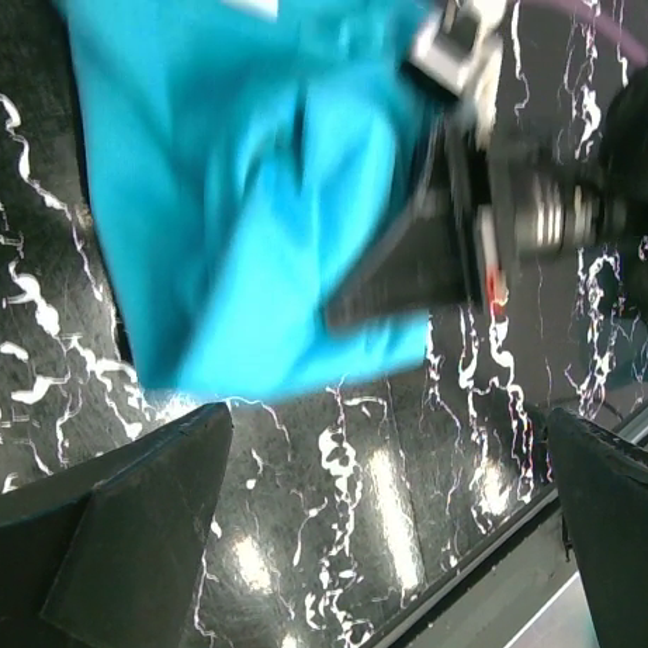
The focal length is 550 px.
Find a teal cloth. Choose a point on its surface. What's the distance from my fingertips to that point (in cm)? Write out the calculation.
Where the fingertips would meet: pixel (389, 413), depth ≈ 14.9 cm
Teal cloth: pixel (252, 137), depth ≈ 24.3 cm
Forward = object depth - fingertip depth = 24.3 - 14.9 = 9.4 cm
Right of the fingertips ≈ -6.3 cm
Down from the fingertips ≈ -11.1 cm
Total distance = sqrt(forward^2 + right^2 + down^2) = sqrt(9.4^2 + (-6.3)^2 + (-11.1)^2) = 15.9 cm
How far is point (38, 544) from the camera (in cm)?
6.8
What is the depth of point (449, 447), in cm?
45.0
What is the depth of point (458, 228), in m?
0.285
